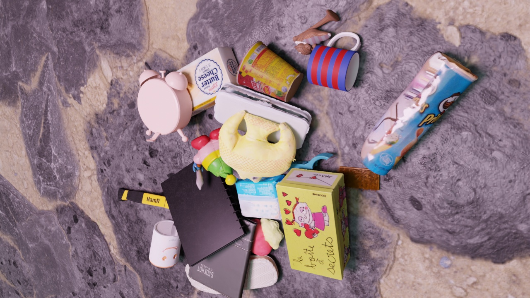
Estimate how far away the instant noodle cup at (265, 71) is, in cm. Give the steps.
Edges: (243, 58), (296, 90)
Real span ≈ 12.9 cm
Apparent span = sqrt((296 - 243)^2 + (90 - 58)^2) = 62 px
Focal length ≈ 380 px
Depth = focal length * real span / apparent span = 380 * 12.9 / 62 = 79.1 cm
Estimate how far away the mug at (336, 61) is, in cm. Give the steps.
Edges: (344, 31), (344, 91)
Real span ≈ 11.3 cm
Apparent span = 91 - 31 = 60 px
Depth = focal length * real span / apparent span = 380 * 11.3 / 60 = 71.6 cm
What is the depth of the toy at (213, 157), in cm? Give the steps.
Edges: (213, 130), (231, 185)
Real span ≈ 13.6 cm
Apparent span = sqrt((231 - 213)^2 + (185 - 130)^2) = 58 px
Depth = focal length * real span / apparent span = 380 * 13.6 / 58 = 89.1 cm
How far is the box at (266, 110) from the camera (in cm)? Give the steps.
Edges: (215, 99), (308, 130)
Real span ≈ 21.0 cm
Apparent span = sqrt((308 - 215)^2 + (130 - 99)^2) = 98 px
Depth = focal length * real span / apparent span = 380 * 21.0 / 98 = 81.4 cm
